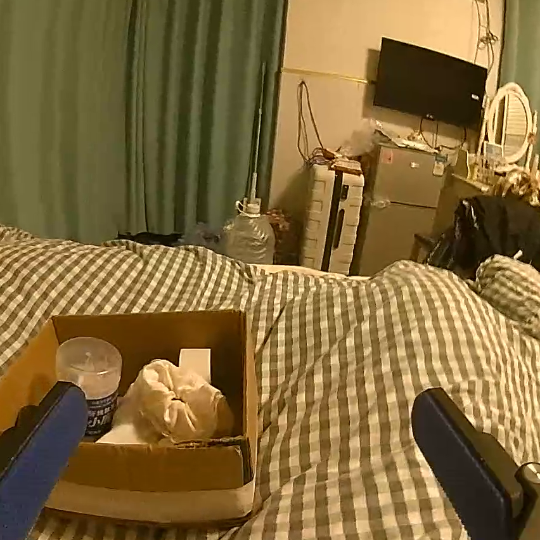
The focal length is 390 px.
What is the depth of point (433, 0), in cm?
181.0
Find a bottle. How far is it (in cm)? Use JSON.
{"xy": [246, 236], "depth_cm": 183.8}
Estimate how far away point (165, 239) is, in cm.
249.4
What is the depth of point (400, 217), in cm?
201.0
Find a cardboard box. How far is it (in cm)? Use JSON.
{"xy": [123, 482], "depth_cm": 23.6}
